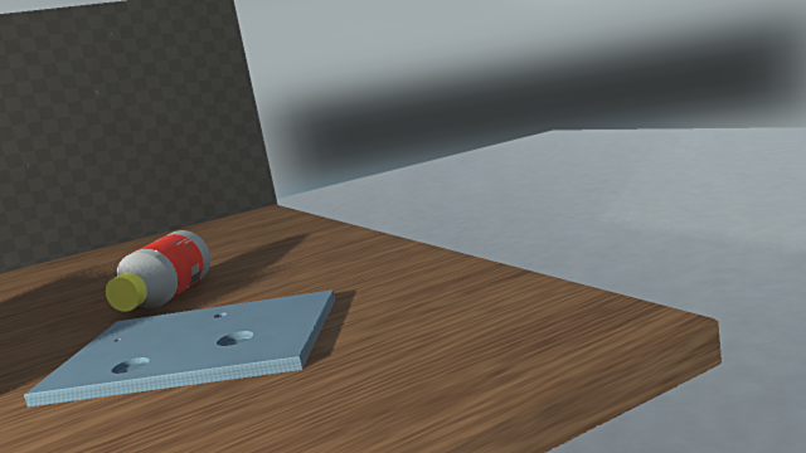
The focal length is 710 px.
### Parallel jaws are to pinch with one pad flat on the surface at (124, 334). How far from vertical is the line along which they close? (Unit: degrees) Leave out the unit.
1

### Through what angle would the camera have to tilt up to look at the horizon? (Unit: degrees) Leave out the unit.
12

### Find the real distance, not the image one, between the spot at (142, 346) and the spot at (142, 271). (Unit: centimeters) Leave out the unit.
11

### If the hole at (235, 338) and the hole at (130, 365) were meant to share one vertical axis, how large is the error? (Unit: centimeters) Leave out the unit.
7

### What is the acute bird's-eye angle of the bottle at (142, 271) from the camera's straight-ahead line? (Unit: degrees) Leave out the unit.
13

